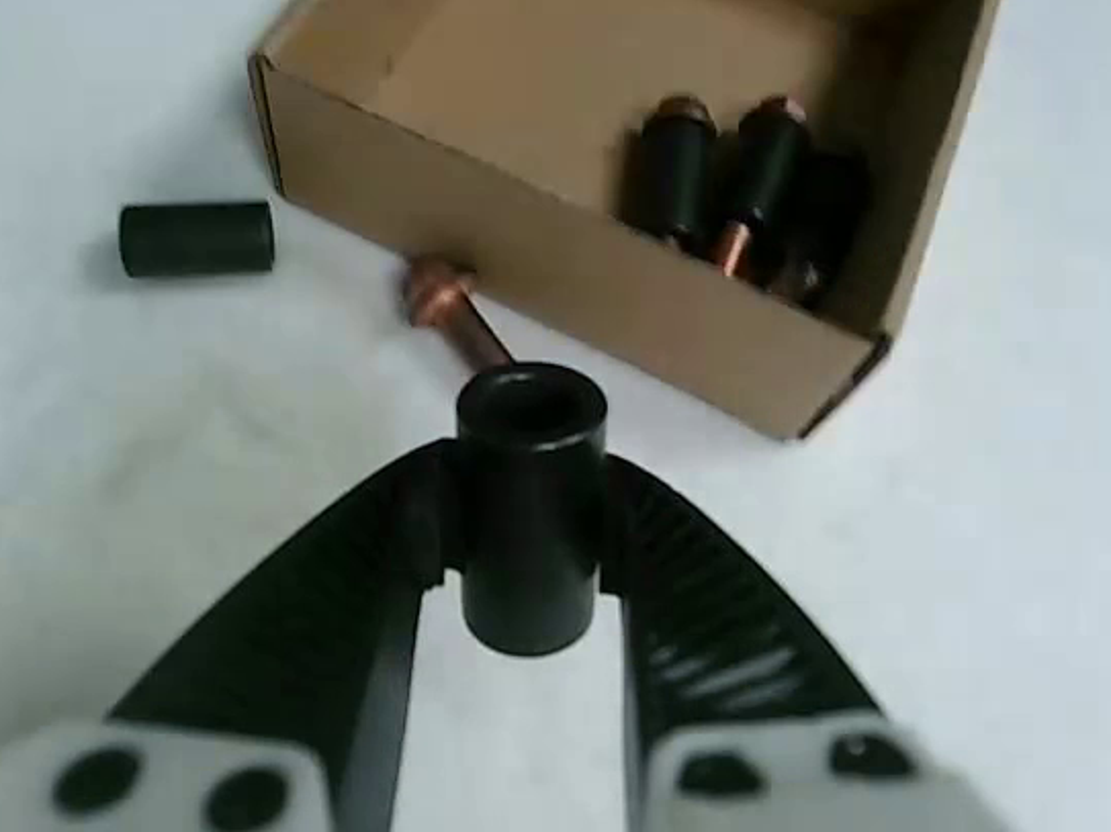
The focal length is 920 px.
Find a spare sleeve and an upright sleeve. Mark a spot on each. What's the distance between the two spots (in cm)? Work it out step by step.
Spare sleeve: pixel (195, 240), depth ~ 22.6 cm
Upright sleeve: pixel (532, 569), depth ~ 12.9 cm
Gap across the image ~ 10.3 cm
Depth gap = 22.6 - 12.9 = 9.7 cm
Straight-line distance = sqrt(gap across the image**2 + depth gap**2) = sqrt(10.3**2 + 9.7**2) = 14.1 cm
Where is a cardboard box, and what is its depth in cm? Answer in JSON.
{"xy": [502, 199], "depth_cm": 21.0}
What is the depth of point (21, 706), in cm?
18.4
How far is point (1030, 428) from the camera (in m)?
0.251
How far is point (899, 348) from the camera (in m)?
0.258
